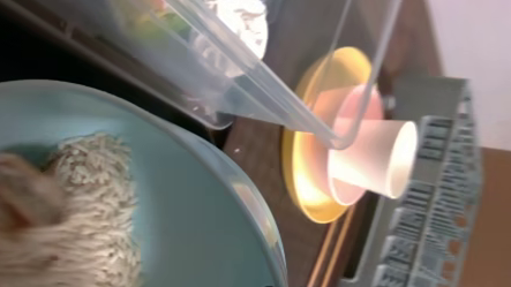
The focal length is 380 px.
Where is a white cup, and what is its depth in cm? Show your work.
Position in the image: (373, 165)
Edges: (362, 187), (384, 120)
Size in the image = √((384 − 362)² + (187 − 120)²) = 71 px
True size ≈ 6.6 cm
Distance from the camera = focal length × true size ÷ size in the image = 380 × 6.6 ÷ 71 = 35.3 cm
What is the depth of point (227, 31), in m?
0.127
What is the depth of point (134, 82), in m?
0.205
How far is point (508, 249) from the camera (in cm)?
94.3
